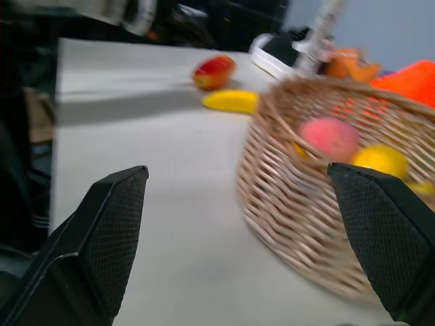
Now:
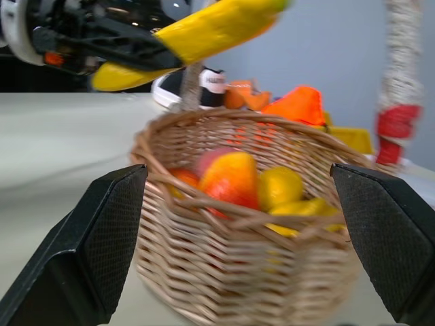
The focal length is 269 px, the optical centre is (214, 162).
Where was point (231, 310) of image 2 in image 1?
[328, 260]
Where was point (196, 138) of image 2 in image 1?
[303, 105]
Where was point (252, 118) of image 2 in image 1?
[365, 92]
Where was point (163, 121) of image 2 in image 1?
[281, 87]
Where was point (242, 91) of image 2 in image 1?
[348, 60]
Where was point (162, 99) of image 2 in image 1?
[261, 61]
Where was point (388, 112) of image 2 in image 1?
out of view
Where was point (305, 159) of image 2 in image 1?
[415, 142]
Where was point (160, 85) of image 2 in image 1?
[261, 47]
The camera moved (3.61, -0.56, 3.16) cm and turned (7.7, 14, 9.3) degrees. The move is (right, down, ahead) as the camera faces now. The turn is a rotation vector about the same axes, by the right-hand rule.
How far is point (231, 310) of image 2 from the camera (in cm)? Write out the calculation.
Same point in image 1: (328, 260)
Lens distortion: small
Without the rotation = (328, 260) rotated by (-7.7, -14, -9.3) degrees = (277, 279)
Shift in x = 277 - 231 = 46 px
Pixels from centre = 277 - 214 = 63 px
Depth = (focal length * move right - pixels from centre * move ahead) / shift = (269 * 3.61 - 63 * 3.16) / 46 = (971.09 - 199.08) / 46 = 772.01 / 46 = 16.8 cm
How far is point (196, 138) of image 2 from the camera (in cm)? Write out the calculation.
Same point in image 1: (303, 105)
Lens distortion: small
Without the rotation = (303, 105) rotated by (-7.7, -14, -9.3) degrees = (227, 136)
Shift in x = 227 - 196 = 31 px
Pixels from centre = 227 - 214 = 13 px
Depth = (focal length * move right - pixels from centre * move ahead) / shift = (269 * 3.61 - 13 * 3.16) / 31 = (971.09 - 41.08) / 31 = 930.01 / 31 = 30.0 cm
